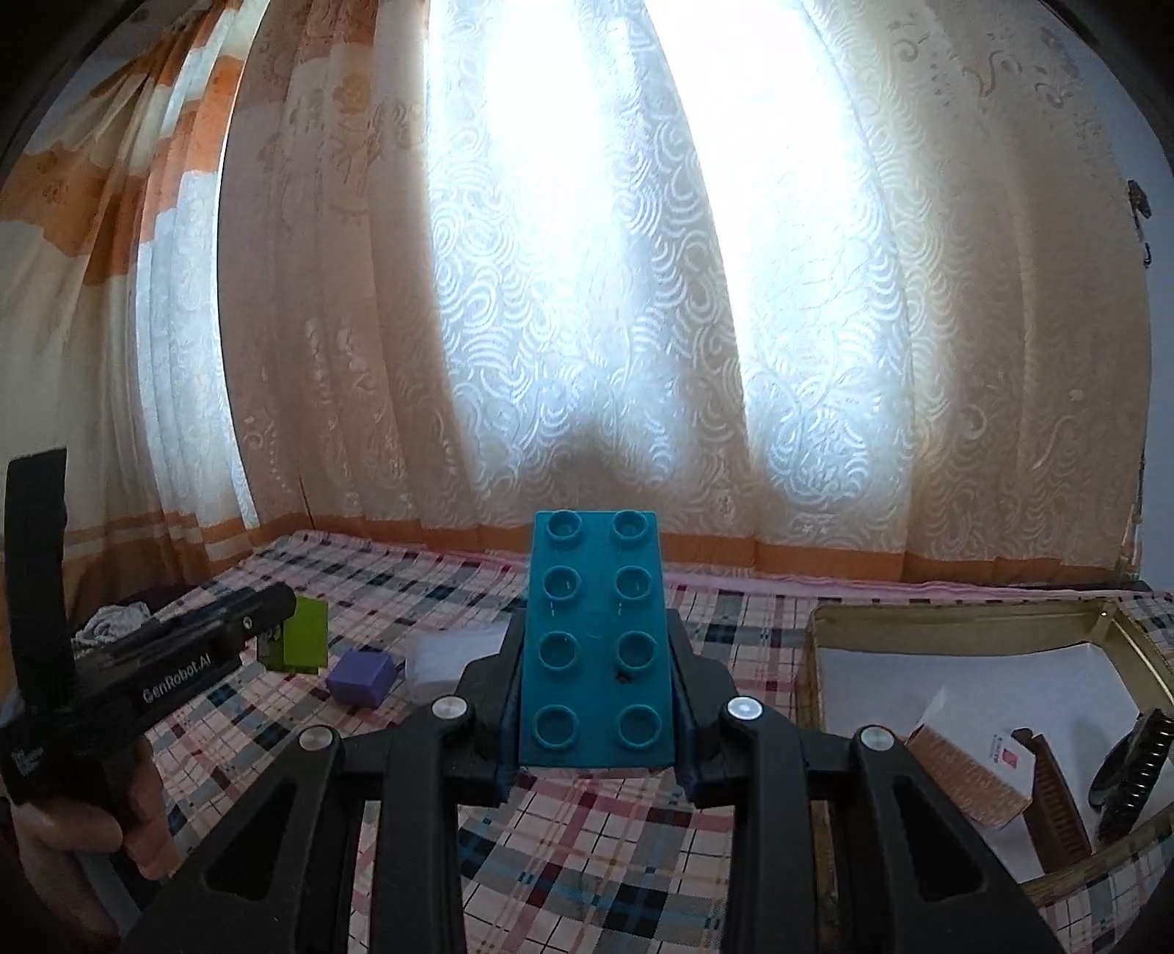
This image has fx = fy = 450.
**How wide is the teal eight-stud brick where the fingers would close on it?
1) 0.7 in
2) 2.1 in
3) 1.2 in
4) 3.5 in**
3) 1.2 in

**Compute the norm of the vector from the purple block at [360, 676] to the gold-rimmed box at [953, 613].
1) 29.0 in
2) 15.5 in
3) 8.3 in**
2) 15.5 in

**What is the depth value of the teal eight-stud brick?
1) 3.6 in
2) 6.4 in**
1) 3.6 in

